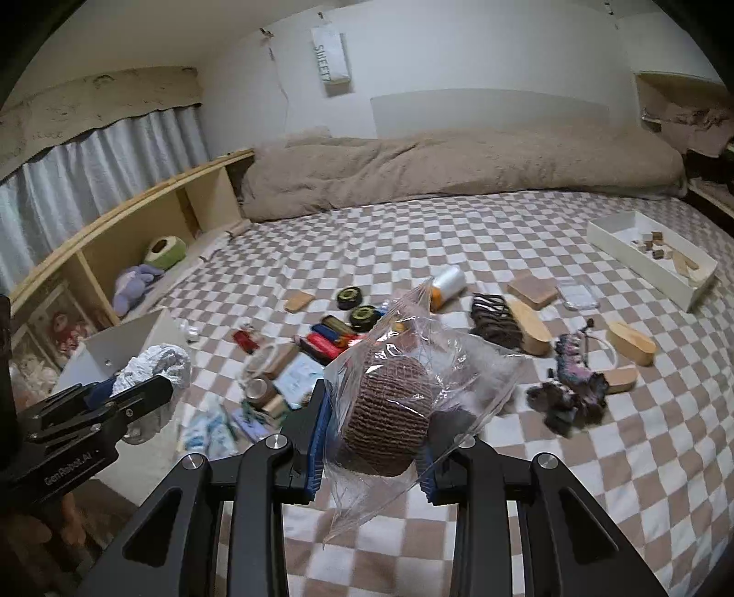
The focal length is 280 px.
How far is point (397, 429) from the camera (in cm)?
7.6
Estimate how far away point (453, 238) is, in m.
0.620
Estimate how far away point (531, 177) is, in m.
0.753
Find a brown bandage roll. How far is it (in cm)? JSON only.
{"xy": [383, 432], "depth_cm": 7.6}
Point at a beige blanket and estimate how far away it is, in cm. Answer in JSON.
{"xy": [312, 175], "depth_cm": 93.2}
